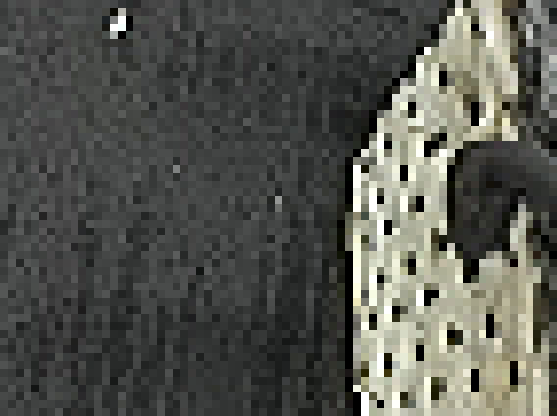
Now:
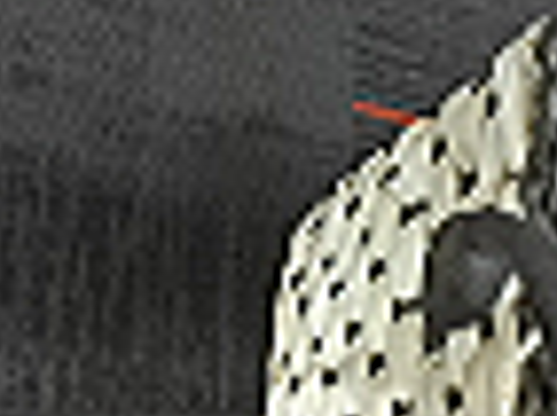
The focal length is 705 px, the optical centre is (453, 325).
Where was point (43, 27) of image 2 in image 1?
[371, 64]
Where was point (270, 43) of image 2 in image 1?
out of view
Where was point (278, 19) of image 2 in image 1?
out of view
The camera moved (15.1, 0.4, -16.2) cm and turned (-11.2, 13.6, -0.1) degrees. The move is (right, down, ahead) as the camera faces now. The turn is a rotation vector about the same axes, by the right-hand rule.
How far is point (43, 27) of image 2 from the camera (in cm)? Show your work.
In image 1: (371, 64)
Lens distortion: small
Corrected for the turn = (371, 64) rotated by (11.2, -13.6, 0.1) degrees = (175, -131)
Disparity in y = -131 − 27 = -158 px
Pixels from centre = -131 − 325 = -456 px
Depth = (focal length × move down − pixels from centre × move ahead) ÷ disparity = (705 × 0.4 − (-456) × (-16.2)) ÷ (-158) = (282 − 7387.2) ÷ (-158) = -7105.2 ÷ (-158) = 45.0 cm
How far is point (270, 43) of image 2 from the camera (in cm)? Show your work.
In image 1: out of view, so can't triangulate
Depth ≈ 54.0 cm
